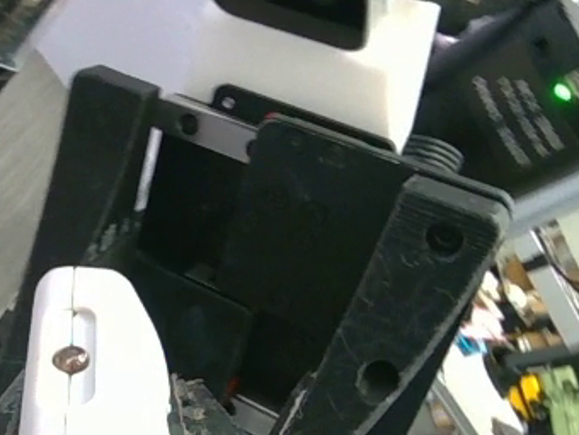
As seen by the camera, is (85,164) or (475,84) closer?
(85,164)

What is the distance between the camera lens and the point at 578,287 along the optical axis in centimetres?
102.7

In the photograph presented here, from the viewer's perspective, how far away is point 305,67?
19.0cm

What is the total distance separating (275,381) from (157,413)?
115 mm

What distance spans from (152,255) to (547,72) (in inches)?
4.78

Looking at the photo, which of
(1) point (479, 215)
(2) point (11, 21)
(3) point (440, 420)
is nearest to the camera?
(1) point (479, 215)

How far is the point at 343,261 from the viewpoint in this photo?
185mm

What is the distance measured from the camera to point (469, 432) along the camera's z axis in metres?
1.50

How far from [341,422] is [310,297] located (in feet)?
0.12

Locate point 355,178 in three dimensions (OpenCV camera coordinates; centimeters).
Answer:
(1.4, -0.9, 17.9)

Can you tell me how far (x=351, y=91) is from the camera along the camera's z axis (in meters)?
0.19

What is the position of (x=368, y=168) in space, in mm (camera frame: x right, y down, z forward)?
(17, -11, 178)

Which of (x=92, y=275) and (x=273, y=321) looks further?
(x=273, y=321)

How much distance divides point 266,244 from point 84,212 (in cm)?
4.7

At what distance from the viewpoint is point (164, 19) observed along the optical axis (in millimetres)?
788

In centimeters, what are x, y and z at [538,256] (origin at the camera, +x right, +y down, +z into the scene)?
(29.9, 5.2, 99.1)

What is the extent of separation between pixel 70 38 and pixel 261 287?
0.68 m

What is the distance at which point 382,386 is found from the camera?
165mm

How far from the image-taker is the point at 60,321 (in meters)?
0.10

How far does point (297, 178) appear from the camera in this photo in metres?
0.18

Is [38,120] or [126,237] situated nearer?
[126,237]

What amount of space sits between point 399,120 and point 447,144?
5.2 centimetres

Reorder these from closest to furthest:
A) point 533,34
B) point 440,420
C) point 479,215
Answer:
point 479,215, point 533,34, point 440,420
